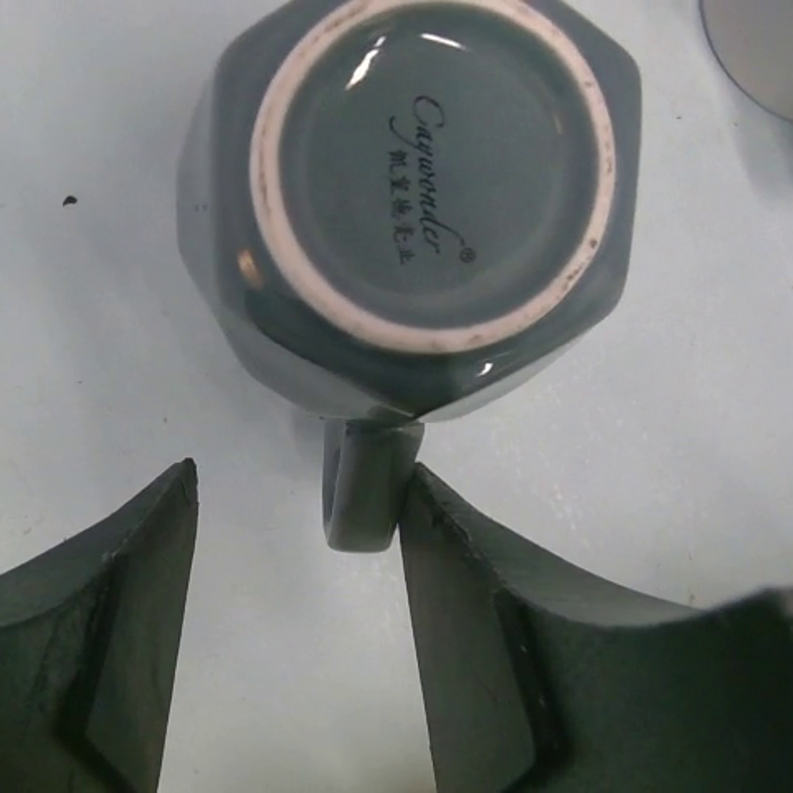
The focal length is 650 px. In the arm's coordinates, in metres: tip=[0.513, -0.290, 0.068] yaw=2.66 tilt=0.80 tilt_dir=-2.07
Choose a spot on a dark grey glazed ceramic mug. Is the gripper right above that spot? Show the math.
Dark grey glazed ceramic mug: at (408, 172)
Where the gripper would land: (298, 445)
Error right in the image ≈ 0.015 m
Error up in the image ≈ 0.052 m
Image right, in the arm's axes = (cos(yaw), sin(yaw)) = (cos(2.66), sin(2.66)) = (-0.886, 0.463)
Image up, in the arm's axes = (-sin(yaw), cos(yaw)) = (-0.463, -0.886)
Move = error right × image right + error up × image up = 0.015 × (-0.886, 0.463) + 0.052 × (-0.463, -0.886) = (-0.037, -0.039) m
Target = tip + move = (0.513, -0.290) + (-0.037, -0.039) = (0.476, -0.329) m
Distance to move = √((-0.037)² + (-0.039)²) = 0.054 m
Lined up (within 0.02 m)? 0.054 ≥ 0.02, so no
